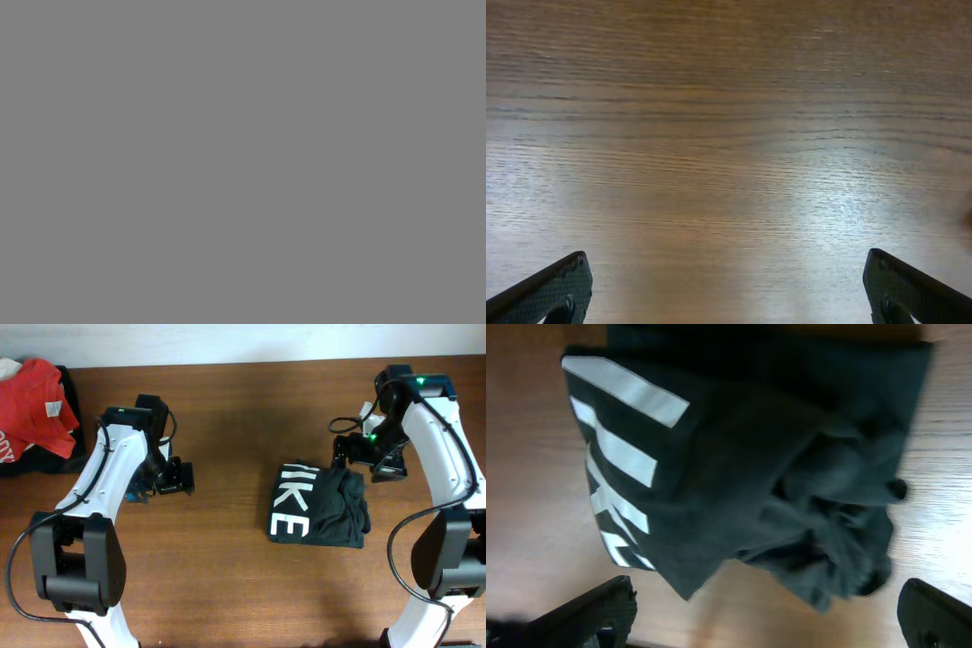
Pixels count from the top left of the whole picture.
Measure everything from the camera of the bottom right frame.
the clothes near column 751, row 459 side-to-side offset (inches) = left: 0.3
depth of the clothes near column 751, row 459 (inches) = 6.1
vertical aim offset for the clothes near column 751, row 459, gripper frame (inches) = up: 0.8
